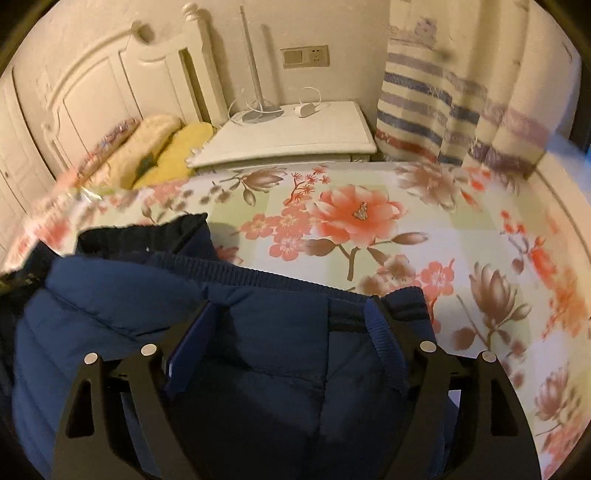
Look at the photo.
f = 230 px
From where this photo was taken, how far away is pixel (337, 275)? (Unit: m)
0.153 metres
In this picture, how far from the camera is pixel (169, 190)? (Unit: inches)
9.8 inches
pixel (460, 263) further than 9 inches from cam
no
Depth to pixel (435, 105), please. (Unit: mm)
406 millimetres
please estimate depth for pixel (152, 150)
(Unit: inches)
26.2 inches
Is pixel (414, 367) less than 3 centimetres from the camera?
no
